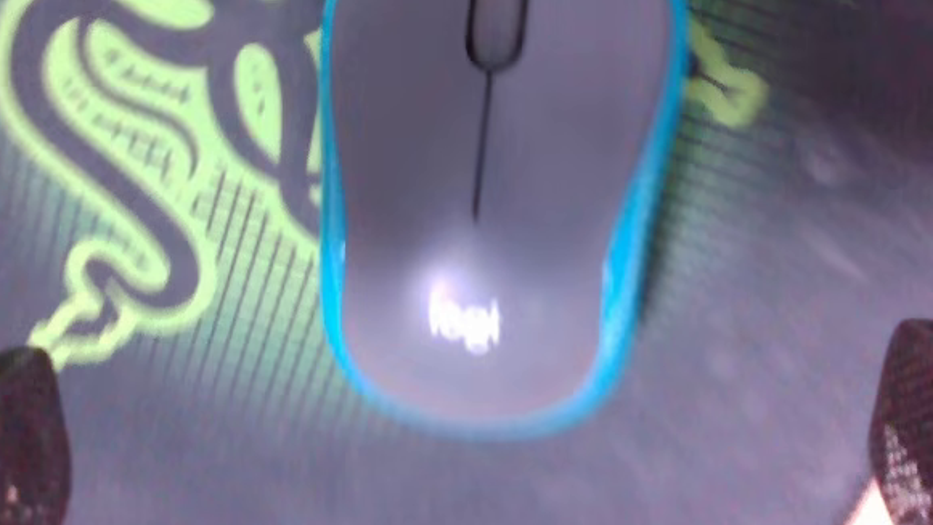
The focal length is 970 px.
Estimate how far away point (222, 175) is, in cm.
18.7
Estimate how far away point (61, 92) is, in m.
0.187
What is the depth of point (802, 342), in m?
0.182
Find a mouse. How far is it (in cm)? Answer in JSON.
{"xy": [506, 55], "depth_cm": 14.8}
